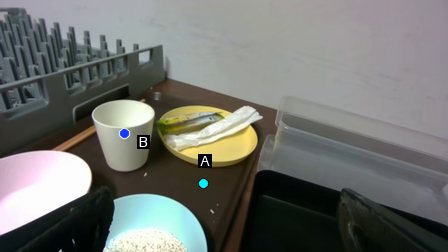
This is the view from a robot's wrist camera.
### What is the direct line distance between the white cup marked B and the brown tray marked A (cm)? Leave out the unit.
13.0

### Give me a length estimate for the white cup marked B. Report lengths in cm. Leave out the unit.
10.2

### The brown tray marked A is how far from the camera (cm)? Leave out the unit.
33.1

